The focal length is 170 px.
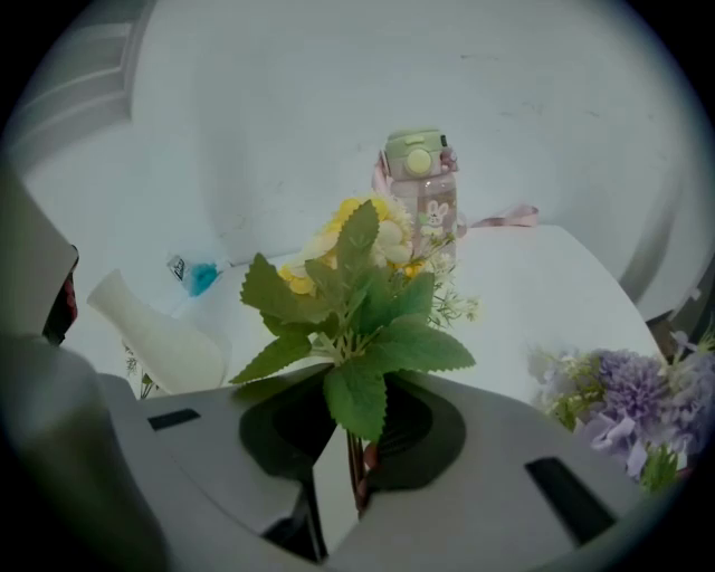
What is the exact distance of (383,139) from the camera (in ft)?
0.777

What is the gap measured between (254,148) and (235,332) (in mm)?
389

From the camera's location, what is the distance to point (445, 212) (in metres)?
0.167

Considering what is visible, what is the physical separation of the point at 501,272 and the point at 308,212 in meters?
0.385

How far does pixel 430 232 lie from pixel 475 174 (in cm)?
19.4

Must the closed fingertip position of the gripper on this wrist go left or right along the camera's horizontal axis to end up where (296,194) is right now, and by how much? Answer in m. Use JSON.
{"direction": "left", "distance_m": 0.130}

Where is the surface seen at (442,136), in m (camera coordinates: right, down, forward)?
(0.084, -0.144, 0.125)

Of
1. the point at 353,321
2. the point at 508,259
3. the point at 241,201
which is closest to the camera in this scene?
the point at 353,321

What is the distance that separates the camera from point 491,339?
0.474 ft

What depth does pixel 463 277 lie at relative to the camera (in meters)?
0.212

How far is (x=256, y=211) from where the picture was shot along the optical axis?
384 mm

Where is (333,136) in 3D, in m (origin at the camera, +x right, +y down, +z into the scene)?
(-0.045, -0.262, 0.247)

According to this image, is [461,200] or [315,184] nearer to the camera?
[461,200]

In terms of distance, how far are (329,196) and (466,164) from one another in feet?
0.889

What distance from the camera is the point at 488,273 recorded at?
0.665 ft

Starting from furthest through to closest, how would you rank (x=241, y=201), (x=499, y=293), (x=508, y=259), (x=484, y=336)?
(x=241, y=201) > (x=508, y=259) > (x=499, y=293) > (x=484, y=336)

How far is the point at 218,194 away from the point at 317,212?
0.317 meters

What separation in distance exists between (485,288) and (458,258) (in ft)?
0.230

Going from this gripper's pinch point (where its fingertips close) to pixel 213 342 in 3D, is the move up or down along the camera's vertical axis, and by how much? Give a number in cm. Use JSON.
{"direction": "down", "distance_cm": 7.1}

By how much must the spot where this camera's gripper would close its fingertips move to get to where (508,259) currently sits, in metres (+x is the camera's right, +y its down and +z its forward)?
(0.237, -0.087, 0.099)

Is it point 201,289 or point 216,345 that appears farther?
point 201,289

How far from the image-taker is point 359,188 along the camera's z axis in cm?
30.7

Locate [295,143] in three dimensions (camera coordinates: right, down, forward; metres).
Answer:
(-0.122, -0.270, 0.262)

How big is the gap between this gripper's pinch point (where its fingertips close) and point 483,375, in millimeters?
130

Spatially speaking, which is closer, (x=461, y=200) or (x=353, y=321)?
(x=353, y=321)

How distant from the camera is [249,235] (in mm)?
442

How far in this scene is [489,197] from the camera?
0.251 meters
